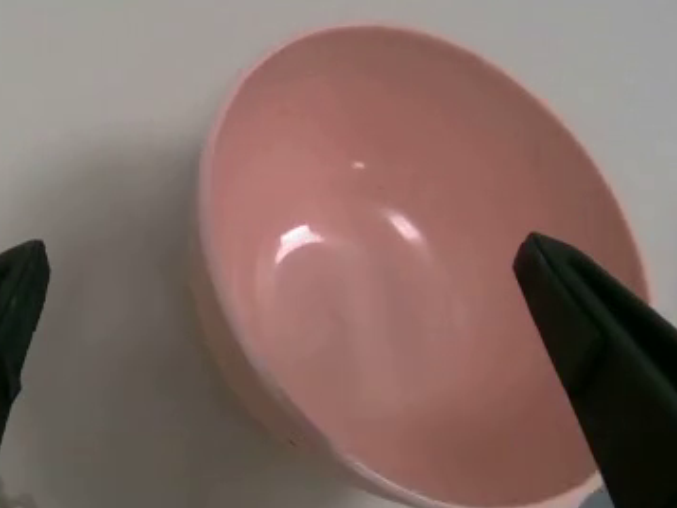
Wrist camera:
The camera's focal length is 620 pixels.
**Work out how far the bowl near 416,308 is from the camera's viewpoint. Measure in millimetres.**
Estimated at 257 millimetres.

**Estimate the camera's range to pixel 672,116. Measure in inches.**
Estimated at 17.4 inches.

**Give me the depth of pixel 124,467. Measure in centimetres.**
Its depth is about 19.5 centimetres.

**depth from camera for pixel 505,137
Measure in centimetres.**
It's 23.9 centimetres away.

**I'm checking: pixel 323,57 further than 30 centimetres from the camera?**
Nope

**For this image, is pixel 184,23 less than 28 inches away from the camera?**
Yep

